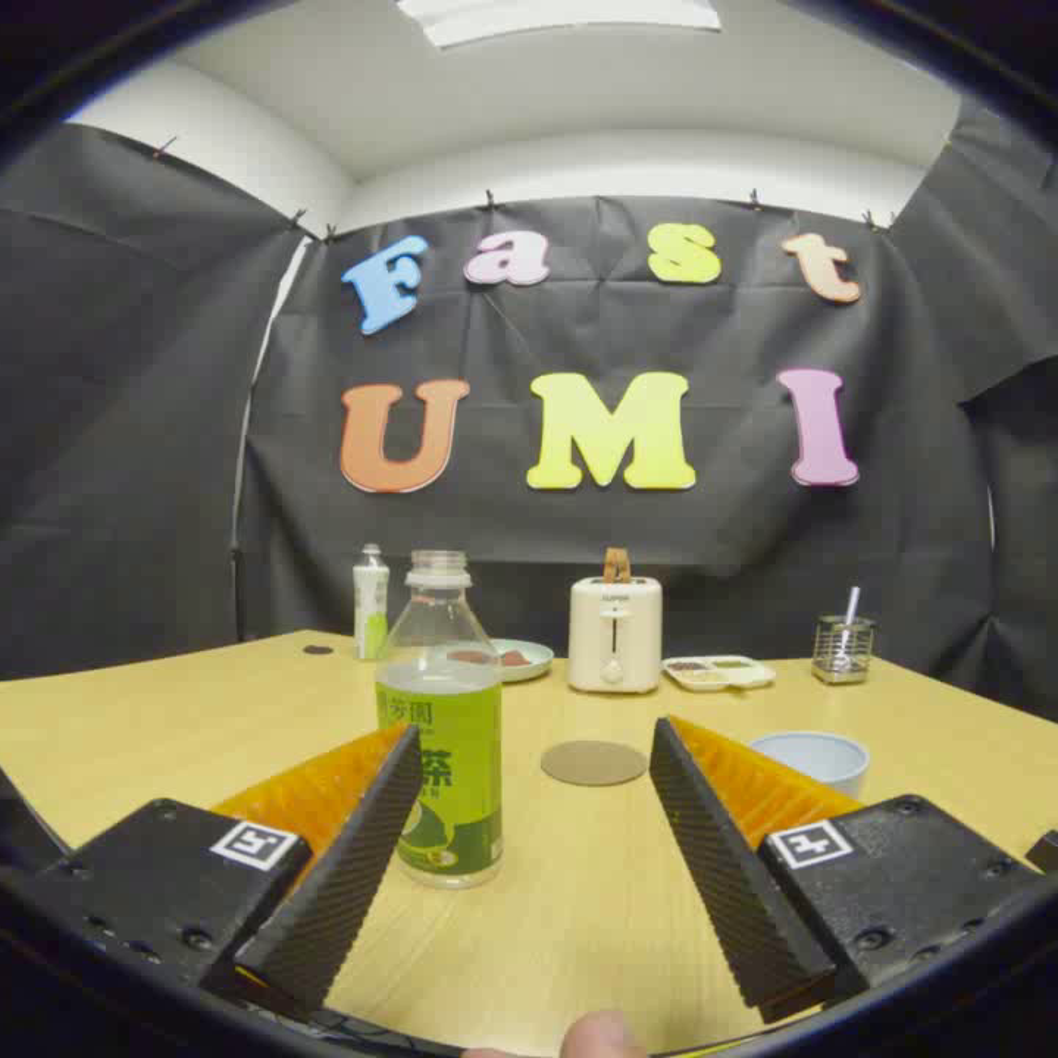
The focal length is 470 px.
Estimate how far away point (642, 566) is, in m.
0.885
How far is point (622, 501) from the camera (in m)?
0.904
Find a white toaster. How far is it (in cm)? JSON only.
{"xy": [610, 607], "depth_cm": 58.5}
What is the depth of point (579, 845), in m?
0.223
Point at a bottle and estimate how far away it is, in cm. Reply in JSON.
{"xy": [441, 678], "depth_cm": 17.5}
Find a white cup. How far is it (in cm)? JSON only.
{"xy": [832, 758], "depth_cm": 18.2}
